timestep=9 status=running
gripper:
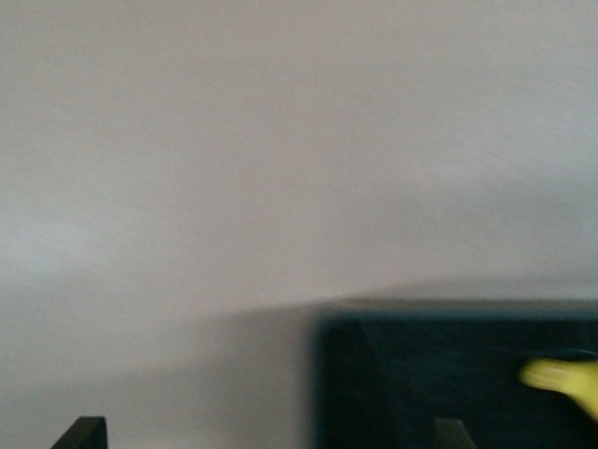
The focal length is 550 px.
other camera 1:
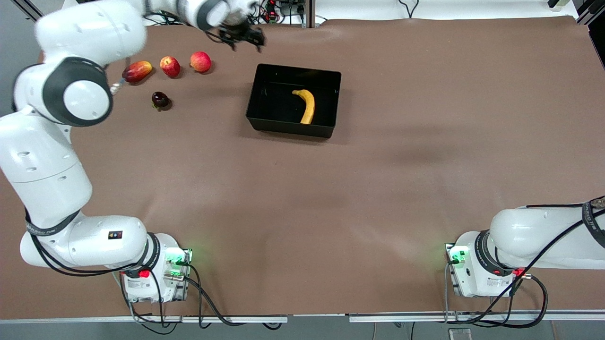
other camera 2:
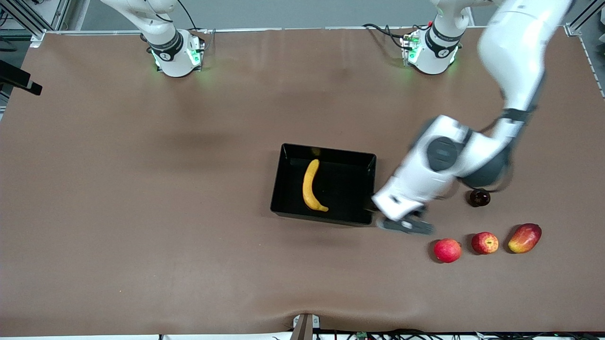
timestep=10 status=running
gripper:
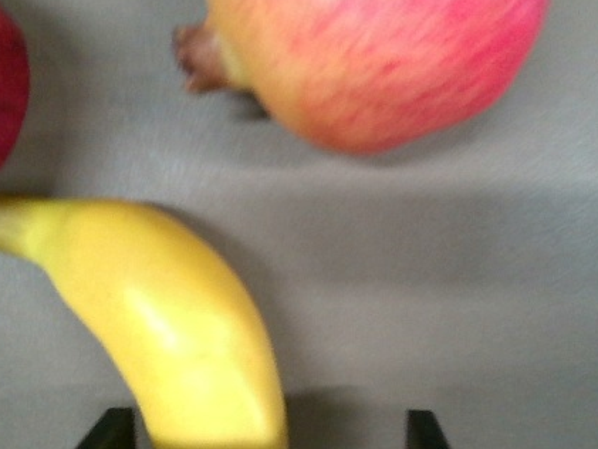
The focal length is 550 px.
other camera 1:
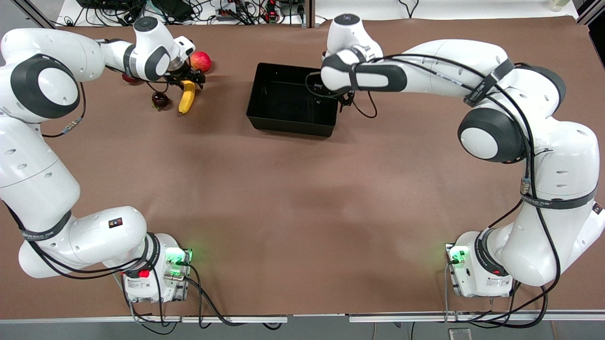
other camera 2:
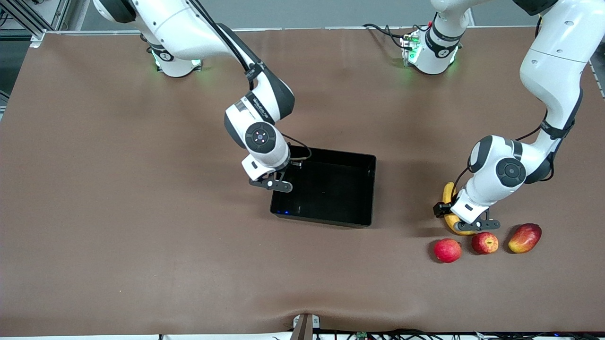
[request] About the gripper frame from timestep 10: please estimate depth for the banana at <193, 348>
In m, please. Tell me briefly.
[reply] Estimated at 0.133 metres.
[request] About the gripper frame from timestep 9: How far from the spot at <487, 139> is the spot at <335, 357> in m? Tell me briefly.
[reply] I'd say 0.162 metres.
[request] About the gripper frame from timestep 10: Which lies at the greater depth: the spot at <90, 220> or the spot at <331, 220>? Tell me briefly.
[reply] The spot at <331, 220> is deeper.
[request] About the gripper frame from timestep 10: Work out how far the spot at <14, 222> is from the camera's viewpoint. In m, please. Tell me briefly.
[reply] 0.150 metres.
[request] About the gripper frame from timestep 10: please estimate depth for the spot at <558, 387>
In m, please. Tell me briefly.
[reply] 0.170 metres or so.
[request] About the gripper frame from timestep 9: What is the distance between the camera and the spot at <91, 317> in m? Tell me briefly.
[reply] Its depth is about 0.333 metres.
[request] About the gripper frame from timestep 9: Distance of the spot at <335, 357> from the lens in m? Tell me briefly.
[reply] 0.334 metres from the camera.
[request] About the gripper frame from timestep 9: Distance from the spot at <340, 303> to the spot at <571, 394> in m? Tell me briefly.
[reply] It comes to 0.145 metres.
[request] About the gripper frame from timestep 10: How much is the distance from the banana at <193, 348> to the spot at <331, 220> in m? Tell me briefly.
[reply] 0.060 metres or so.
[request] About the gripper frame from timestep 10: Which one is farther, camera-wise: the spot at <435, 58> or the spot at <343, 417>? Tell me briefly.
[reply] The spot at <343, 417> is the farther one.
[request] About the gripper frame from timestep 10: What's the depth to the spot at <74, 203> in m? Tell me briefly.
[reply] Maybe 0.150 metres.
